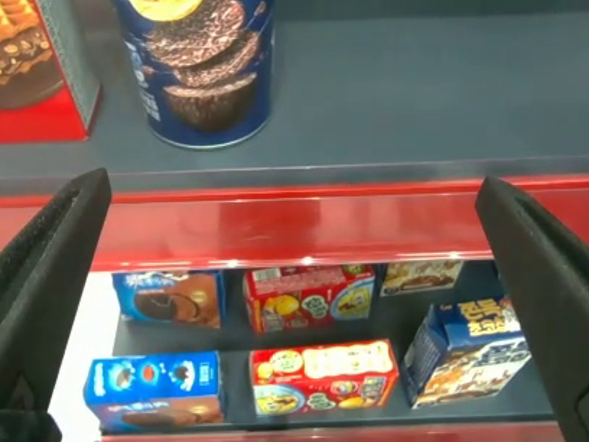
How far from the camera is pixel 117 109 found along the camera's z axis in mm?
249

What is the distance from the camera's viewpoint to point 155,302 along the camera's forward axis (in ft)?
1.858

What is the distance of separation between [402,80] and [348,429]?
397 millimetres

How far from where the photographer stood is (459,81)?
0.897ft

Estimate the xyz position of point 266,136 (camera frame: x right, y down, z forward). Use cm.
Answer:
(-1.5, -4.3, 24.2)

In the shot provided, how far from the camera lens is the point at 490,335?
43.7cm

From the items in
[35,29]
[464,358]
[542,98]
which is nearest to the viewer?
[35,29]

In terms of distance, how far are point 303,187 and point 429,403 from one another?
1.339ft

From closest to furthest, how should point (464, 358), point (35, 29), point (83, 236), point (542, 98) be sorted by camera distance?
point (83, 236) → point (35, 29) → point (542, 98) → point (464, 358)

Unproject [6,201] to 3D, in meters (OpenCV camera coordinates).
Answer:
(-0.131, -0.009, 0.204)

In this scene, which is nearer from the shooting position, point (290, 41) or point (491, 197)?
point (491, 197)

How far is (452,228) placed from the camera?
0.230 m

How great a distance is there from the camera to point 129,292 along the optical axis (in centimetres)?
55.8

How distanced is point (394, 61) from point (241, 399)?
0.400 metres

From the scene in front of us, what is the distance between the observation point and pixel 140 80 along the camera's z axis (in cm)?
21.4

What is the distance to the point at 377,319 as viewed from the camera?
59.9 centimetres

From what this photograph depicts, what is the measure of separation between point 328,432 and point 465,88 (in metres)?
0.400

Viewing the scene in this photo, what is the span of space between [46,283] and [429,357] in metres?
0.443

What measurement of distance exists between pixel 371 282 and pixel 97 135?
0.393m

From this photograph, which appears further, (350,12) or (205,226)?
(350,12)

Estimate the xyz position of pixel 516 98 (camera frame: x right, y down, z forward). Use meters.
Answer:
(0.120, -0.067, 0.268)

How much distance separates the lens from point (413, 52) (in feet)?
0.945
